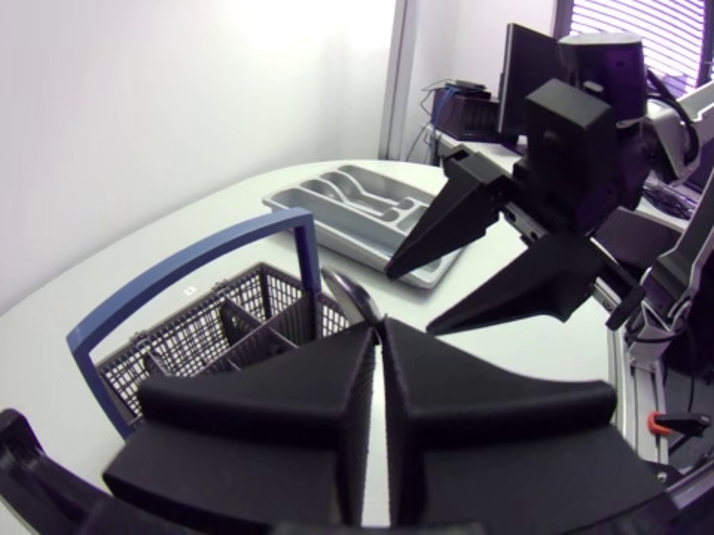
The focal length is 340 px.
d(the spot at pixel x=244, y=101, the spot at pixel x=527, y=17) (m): 1.94
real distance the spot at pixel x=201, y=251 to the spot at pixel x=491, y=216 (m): 0.19
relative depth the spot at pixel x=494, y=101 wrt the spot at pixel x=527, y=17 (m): -0.23
